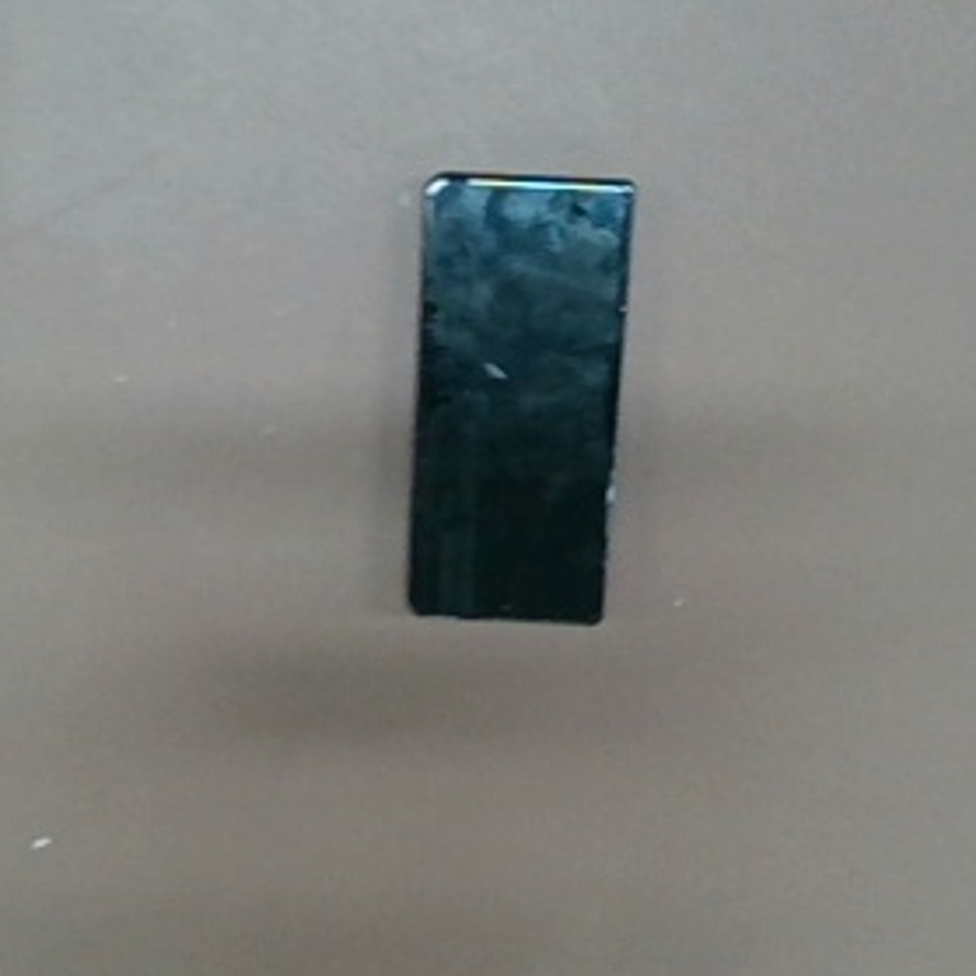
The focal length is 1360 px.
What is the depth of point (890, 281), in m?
0.477
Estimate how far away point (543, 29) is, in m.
0.455
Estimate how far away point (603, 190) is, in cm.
46.4
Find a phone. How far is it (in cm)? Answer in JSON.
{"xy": [526, 257], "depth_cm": 46.8}
